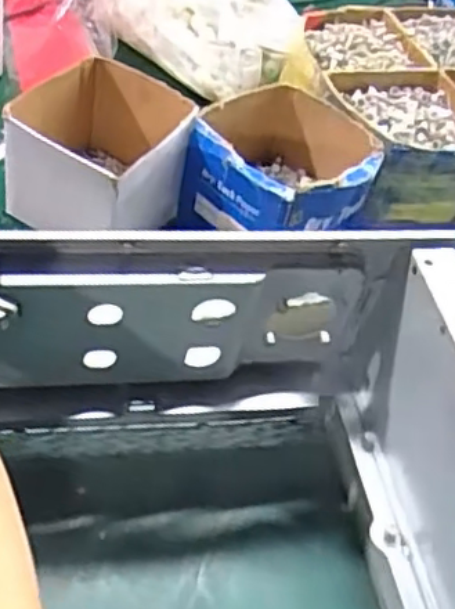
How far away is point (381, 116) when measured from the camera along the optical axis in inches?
31.14

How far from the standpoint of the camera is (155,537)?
1.911 feet

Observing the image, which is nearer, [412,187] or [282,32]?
[412,187]

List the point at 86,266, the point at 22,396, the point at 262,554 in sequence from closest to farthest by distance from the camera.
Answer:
the point at 86,266
the point at 22,396
the point at 262,554

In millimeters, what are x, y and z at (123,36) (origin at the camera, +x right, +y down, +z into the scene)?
(-125, -322, 924)

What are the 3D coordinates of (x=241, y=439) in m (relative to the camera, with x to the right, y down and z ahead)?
(0.010, 0.107, 0.648)

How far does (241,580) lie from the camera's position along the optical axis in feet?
1.868

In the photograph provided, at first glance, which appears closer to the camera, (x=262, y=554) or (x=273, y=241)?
(x=273, y=241)

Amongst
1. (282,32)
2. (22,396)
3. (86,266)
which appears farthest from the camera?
(282,32)

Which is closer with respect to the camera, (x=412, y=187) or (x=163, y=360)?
(x=163, y=360)

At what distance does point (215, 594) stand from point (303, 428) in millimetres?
155

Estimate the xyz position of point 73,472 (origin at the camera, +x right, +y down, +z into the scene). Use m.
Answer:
(-0.114, 0.123, 0.591)

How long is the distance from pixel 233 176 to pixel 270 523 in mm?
287

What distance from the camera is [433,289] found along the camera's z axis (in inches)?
19.79

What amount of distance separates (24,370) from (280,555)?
231 mm

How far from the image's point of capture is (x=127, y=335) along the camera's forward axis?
507 millimetres

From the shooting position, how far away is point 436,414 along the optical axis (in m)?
0.536

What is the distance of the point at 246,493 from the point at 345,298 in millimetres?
181

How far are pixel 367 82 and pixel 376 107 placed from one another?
2.8cm

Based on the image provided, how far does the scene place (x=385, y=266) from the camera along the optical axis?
54.0 cm

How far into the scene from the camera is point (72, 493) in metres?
0.582

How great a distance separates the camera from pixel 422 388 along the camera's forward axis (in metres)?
0.541

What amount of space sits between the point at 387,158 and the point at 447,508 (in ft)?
1.130
